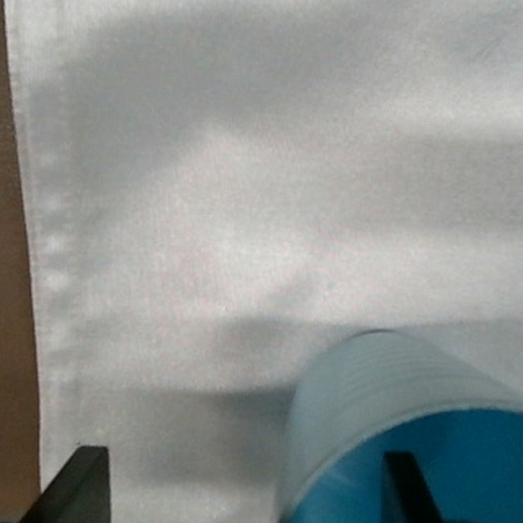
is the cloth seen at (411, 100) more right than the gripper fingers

Yes

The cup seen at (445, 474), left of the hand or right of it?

Right

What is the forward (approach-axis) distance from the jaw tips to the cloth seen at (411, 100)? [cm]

About 2.8 cm

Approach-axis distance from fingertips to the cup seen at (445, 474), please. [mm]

About 27 mm

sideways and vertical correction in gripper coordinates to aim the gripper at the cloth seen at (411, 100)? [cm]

Right by 4.7 cm, then up by 10.4 cm

